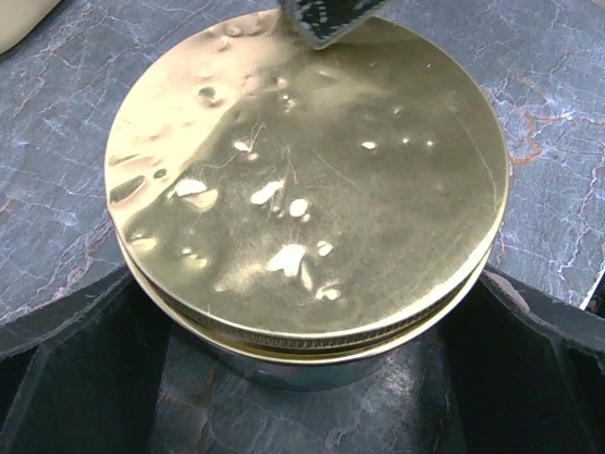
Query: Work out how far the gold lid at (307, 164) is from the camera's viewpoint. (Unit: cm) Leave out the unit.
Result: 9.0
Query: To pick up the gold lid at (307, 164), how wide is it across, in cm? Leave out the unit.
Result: 7.7
